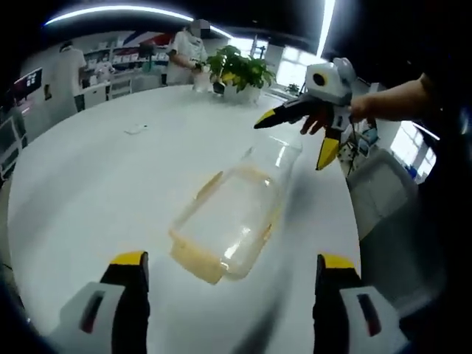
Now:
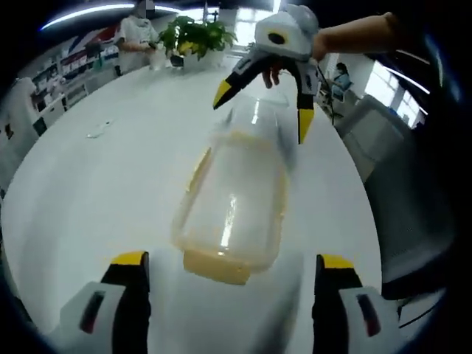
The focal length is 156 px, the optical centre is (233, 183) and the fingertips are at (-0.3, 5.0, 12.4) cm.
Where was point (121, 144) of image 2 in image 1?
[152, 147]
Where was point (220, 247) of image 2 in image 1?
[206, 248]
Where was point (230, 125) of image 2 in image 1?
[248, 158]
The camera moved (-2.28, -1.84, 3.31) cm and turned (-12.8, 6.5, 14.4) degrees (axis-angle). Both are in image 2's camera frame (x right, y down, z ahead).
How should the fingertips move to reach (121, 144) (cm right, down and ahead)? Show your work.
Same point in image 1: (152, 147)
Lens distortion: too large to triangulate
Estimated depth ≈ 22.6 cm
Right of the camera ≈ -20.6 cm
Down from the camera ≈ -7.2 cm
From the fingertips = (right, down, depth) − fingertips = (-20.6, -7.2, 22.6) − (-0.3, 5.0, 12.4) = (-20.3, -12.2, 10.2) cm
If I closed now, would that point be between the fingertips? no
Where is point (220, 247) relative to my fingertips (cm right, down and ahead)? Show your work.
Same point in image 1: (206, 248)
Lens distortion: small
Corrected for the turn = (206, 248) rotated by (12.8, -6.5, -14.4) degrees = (202, 218)
Disparity in y = 218 − 247 = -29 px
Pixels from centre = 218 − 183 = 35 px
Depth = (focal length × move down − pixels from centre × move ahead) / disparity = (156 × (-1.84) − 35 × 3.31) / (-29) = (-287.04 − 115.85) / (-29) = -402.89 / (-29) = 13.9 cm
Right of the camera ≈ -1.3 cm
Down from the camera ≈ 6.1 cm
From the fingertips = (right, down, depth) − fingertips = (-1.3, 6.1, 13.9) − (-0.3, 5.0, 12.4) = (-1.0, 1.1, 1.5) cm
If I closed now, would that point be between the fingertips? maybe
